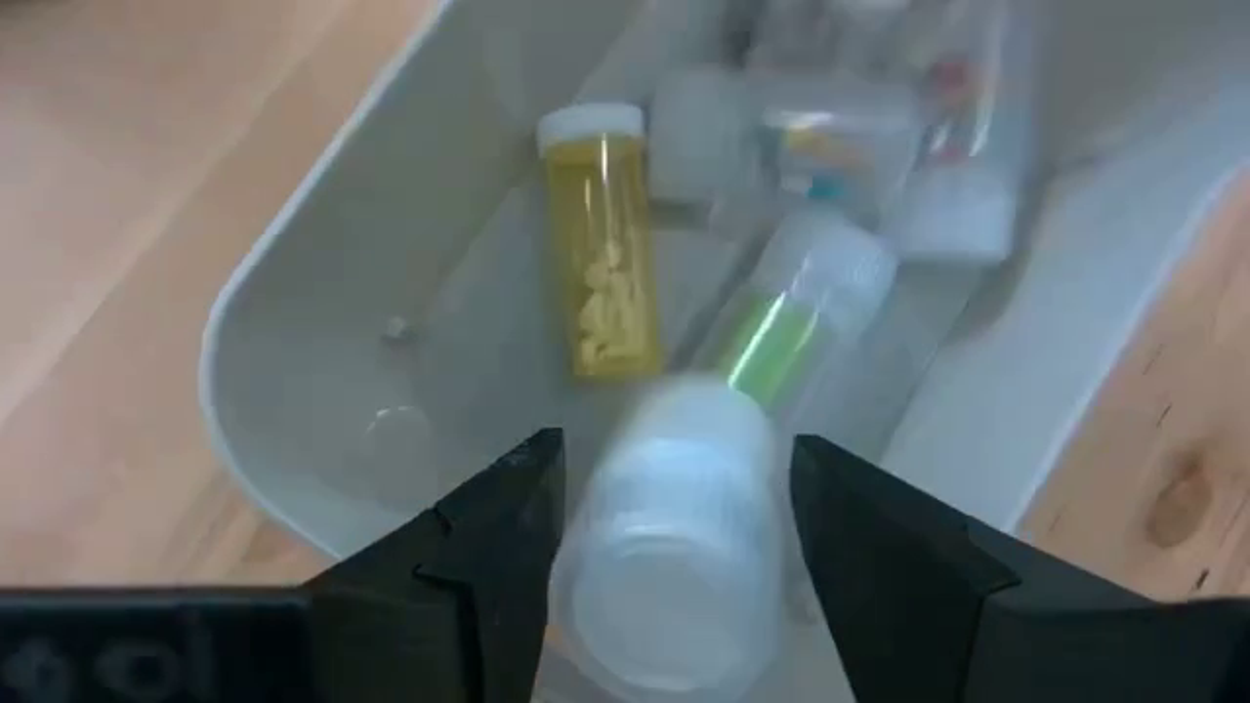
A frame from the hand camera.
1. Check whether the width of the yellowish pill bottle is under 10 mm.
no
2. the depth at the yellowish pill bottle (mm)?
160 mm
